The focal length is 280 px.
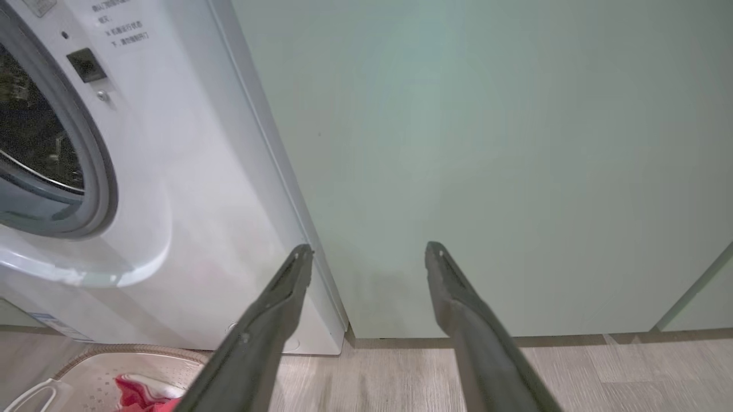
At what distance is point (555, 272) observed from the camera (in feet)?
0.97

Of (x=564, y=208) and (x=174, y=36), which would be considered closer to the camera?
(x=174, y=36)

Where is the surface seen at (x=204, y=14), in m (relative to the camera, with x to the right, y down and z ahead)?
(-0.100, -0.122, 0.169)

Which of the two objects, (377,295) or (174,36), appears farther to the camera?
(377,295)

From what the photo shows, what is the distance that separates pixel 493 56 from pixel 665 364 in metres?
0.56

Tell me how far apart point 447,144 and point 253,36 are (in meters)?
0.15

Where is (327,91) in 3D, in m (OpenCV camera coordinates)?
(-0.025, -0.080, 0.190)

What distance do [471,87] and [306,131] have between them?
0.12 meters

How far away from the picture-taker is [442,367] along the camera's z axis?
45.6cm

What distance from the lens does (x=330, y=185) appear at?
24.1cm

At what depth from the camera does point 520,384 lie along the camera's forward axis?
58 mm

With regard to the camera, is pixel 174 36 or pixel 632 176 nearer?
pixel 174 36

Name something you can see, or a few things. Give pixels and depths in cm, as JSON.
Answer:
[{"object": "washing machine", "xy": [189, 172], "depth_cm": 23.7}, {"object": "blue sticker", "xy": [58, 326], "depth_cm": 52.7}]

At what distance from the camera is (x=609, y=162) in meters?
0.21

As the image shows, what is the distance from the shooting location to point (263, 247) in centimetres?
29.4

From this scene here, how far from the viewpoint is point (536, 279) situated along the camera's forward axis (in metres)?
0.31

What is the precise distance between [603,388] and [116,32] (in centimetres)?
67.6

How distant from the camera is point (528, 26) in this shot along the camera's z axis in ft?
0.51
